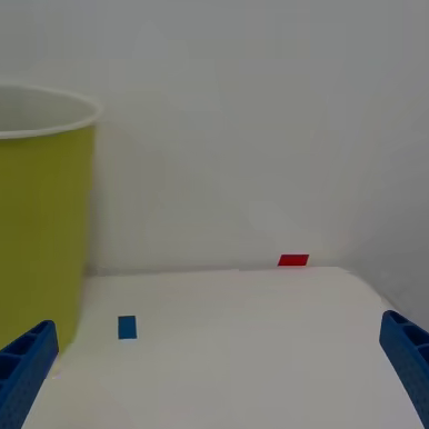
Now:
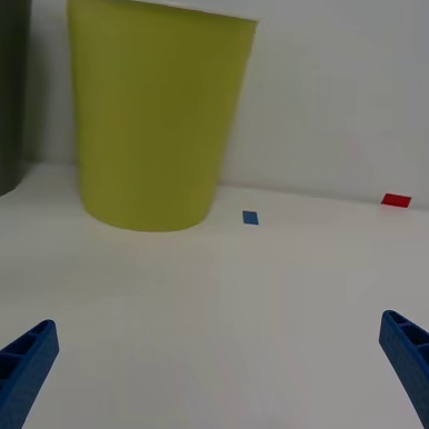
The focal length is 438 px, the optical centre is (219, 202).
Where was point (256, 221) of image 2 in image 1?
[134, 333]
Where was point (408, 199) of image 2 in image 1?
[306, 257]
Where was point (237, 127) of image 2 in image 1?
[103, 212]
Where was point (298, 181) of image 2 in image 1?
[184, 258]
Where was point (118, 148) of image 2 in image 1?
out of view
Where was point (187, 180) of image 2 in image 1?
[31, 320]
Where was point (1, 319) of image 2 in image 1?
out of view
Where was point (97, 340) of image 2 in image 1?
out of view
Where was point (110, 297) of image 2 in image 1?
out of view
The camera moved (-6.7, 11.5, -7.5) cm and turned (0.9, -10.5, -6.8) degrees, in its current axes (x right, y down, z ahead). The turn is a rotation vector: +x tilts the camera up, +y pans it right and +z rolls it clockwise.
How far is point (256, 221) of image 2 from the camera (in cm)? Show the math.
Match in image 1: (134, 333)
Lens distortion: small
Corrected for the turn = (134, 333) rotated by (-0.9, 10.5, 6.8) degrees = (200, 332)
Shift in y = 332 - 221 = 111 px
Pixels from centre = 332 - 202 = 130 px
Depth = (focal length * move down - pixels from centre * move ahead) / shift = (438 * 11.5 - 130 * (-7.5)) / 111 = (5037 - (-975)) / 111 = 6012 / 111 = 54.2 cm
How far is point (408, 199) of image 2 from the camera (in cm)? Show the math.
Match in image 1: (306, 257)
Lens distortion: small
Corrected for the turn = (306, 257) rotated by (-0.9, 10.5, 6.8) degrees = (386, 283)
Shift in y = 283 - 199 = 84 px
Pixels from centre = 283 - 202 = 81 px
Depth = (focal length * move down - pixels from centre * move ahead) / shift = (438 * 11.5 - 81 * (-7.5)) / 84 = (5037 - (-607.5)) / 84 = 5644.5 / 84 = 67.2 cm
